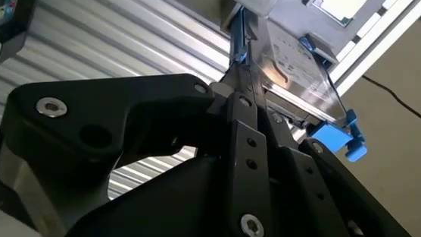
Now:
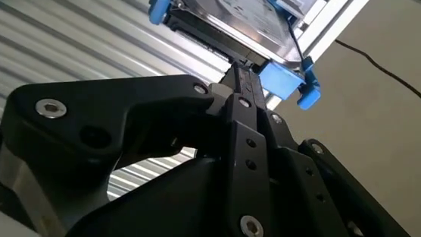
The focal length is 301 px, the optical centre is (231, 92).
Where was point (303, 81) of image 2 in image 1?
[351, 138]
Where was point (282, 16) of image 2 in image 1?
[318, 61]
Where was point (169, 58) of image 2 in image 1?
hidden
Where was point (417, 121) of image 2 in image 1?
out of view
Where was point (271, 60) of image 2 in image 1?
[326, 122]
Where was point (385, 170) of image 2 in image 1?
[390, 175]
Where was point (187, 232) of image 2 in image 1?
on the gripper
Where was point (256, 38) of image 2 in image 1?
[311, 100]
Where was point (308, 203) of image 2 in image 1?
on the gripper
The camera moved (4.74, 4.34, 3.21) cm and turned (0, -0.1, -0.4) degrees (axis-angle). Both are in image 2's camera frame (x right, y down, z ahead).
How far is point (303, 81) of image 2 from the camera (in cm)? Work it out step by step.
Match in image 1: (351, 138)
Lens distortion: small
Without the rotation = (351, 138) rotated by (0, 0.1, 0.4) degrees = (351, 139)
Disparity in y = 139 - 81 = 58 px
Pixels from centre = 139 - 92 = 47 px
Depth = (focal length * move down - pixels from centre * move ahead) / disparity = (301 * 4.34 - 47 * 3.21) / 58 = (1306.34 - 150.87) / 58 = 1155.47 / 58 = 19.9 cm
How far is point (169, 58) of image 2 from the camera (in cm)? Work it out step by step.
Match in image 1: hidden, so can't triangulate
Depth by eye ≈ 36.5 cm
